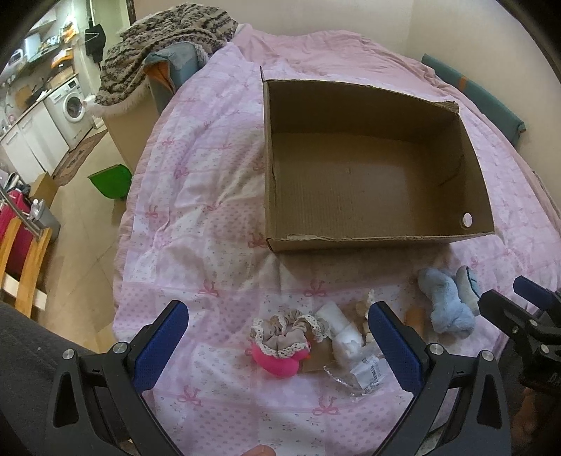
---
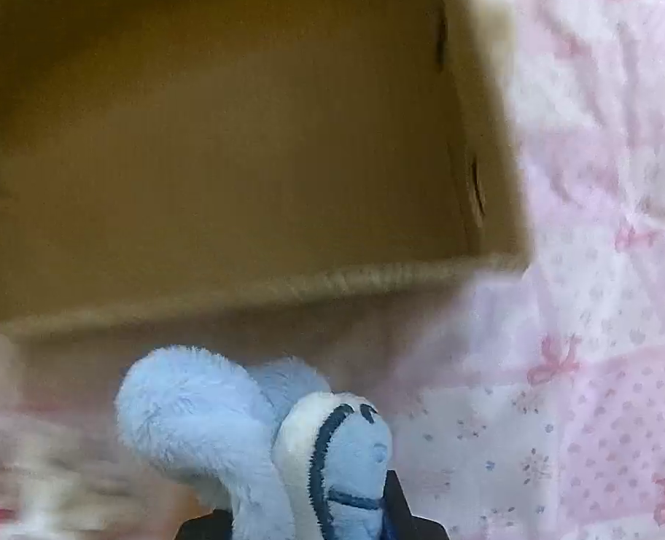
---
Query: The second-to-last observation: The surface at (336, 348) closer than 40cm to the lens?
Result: yes
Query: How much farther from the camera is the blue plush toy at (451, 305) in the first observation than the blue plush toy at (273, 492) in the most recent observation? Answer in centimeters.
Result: 7.4cm
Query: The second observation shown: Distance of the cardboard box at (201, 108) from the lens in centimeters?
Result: 21.9cm
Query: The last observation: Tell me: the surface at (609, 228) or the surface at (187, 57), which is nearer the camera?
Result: the surface at (609, 228)
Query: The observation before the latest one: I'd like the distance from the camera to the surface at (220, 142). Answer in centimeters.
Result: 35.5cm
